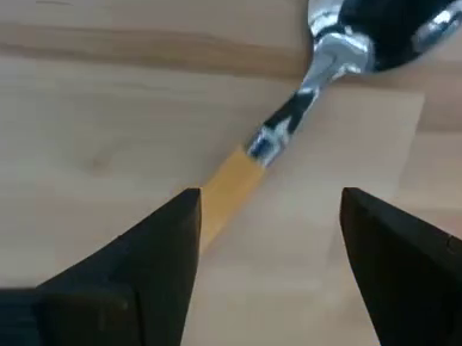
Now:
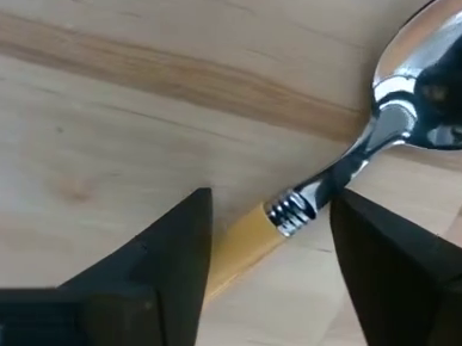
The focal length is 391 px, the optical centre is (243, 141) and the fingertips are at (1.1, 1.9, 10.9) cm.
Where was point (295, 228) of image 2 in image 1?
[272, 158]
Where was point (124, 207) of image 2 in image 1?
[135, 169]
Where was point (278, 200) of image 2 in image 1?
[253, 137]
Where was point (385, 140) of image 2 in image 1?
[329, 72]
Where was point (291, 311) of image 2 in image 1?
[291, 241]
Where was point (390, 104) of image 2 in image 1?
[321, 38]
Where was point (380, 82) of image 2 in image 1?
[313, 24]
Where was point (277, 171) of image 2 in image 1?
[248, 113]
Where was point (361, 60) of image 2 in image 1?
[293, 8]
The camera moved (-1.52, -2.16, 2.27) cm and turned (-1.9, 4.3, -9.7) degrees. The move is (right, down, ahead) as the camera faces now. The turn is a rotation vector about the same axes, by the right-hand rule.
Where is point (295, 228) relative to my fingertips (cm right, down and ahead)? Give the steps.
Same point in image 1: (272, 158)
Lens distortion: small
With the camera's turn undone = (272, 158) rotated by (1.9, -4.3, 9.7) degrees = (241, 147)
Parallax in y = 147 − 228 = -81 px
Pixels from centre = 147 − 141 = 6 px
Depth = (focal length × move down − pixels from centre × move ahead) ÷ parallax = (391 × (-2.16) − 6 × 2.27) ÷ (-81) = (-844.56 − 13.62) ÷ (-81) = -858.18 ÷ (-81) = 10.6 cm
Right of the camera = (x − centre x) × depth ÷ focal length = (295 − 243) × 10.6 ÷ 391 = 1.4 cm
Down from the camera = (y − centre y) × depth ÷ focal length = (228 − 141) × 10.6 ÷ 391 = 2.4 cm
Offset = (right, down, depth) − fingertips = (1.4, 2.4, 10.6) − (1.1, 1.9, 10.9) = (0.3, 0.5, -0.3) cm
Between the fingers? yes
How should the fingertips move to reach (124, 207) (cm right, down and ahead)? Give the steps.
Same point in image 1: (135, 169)
Lens distortion: small
With the camera's turn undone = (135, 169) rotated by (1.9, -4.3, 9.7) degrees = (101, 135)
Parallax in y = 135 − 207 = -72 px
Pixels from centre = 135 − 141 = -6 px
Depth = (focal length × move down − pixels from centre × move ahead) ÷ parallax = (391 × (-2.16) − (-6) × 2.27) ÷ (-72) = (-844.56 − (-13.62)) ÷ (-72) = -830.94 ÷ (-72) = 11.5 cm
Right of the camera = (x − centre x) × depth ÷ focal length = (124 − 243) × 11.5 ÷ 391 = -3.5 cm
Down from the camera = (y − centre y) × depth ÷ focal length = (207 − 141) × 11.5 ÷ 391 = 1.9 cm
Offset = (right, down, depth) − fingertips = (-3.5, 1.9, 11.5) − (1.1, 1.9, 10.9) = (-4.6, 0.0, 0.6) cm
Between the fingers? maybe
